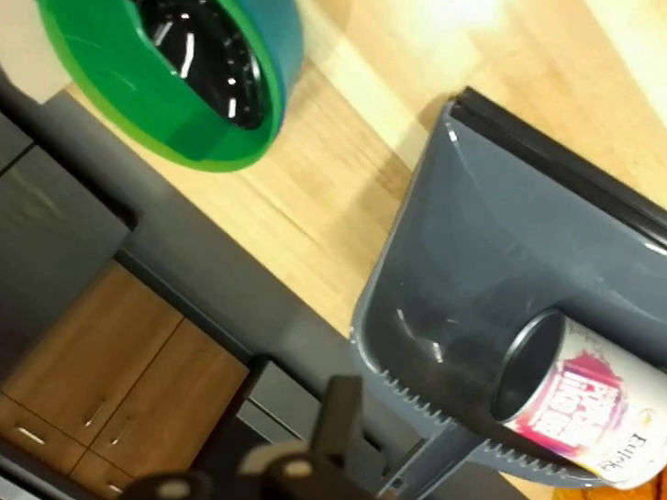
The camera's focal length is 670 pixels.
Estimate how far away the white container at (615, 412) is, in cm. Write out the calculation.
Real span ≈ 7.2 cm
Edges: (562, 458), (623, 349)
Span in the image = √((623 − 562)² + (458 − 349)²) = 125 px
Depth = focal length × real span ÷ span in the image = 670 × 7.2 ÷ 125 = 38.6 cm
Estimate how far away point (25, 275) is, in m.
2.013
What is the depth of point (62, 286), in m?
2.079
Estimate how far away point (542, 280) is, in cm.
40.2
